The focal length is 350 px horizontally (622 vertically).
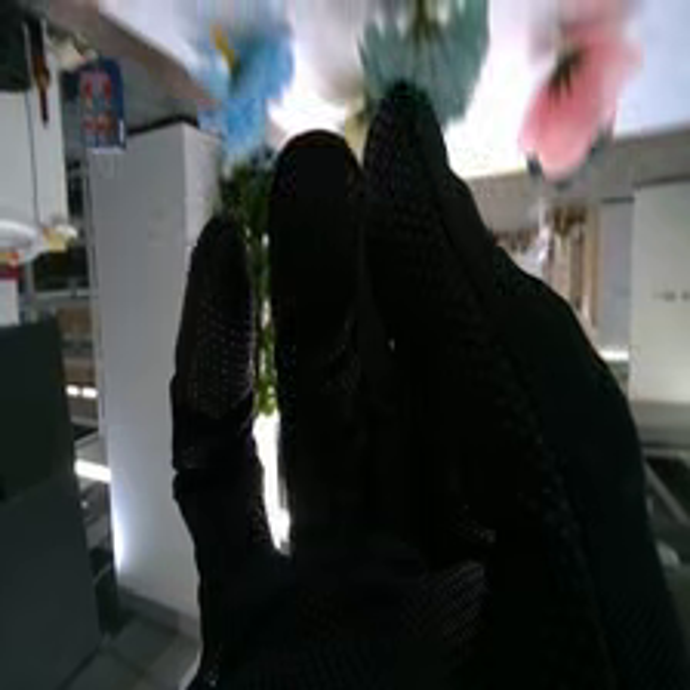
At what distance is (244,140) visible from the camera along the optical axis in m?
0.166

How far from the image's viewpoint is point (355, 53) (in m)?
0.178

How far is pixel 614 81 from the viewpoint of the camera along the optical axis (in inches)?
6.53

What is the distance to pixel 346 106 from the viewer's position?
0.746 ft

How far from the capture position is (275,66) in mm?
164

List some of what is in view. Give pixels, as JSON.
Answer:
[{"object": "blue flower", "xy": [257, 75]}]
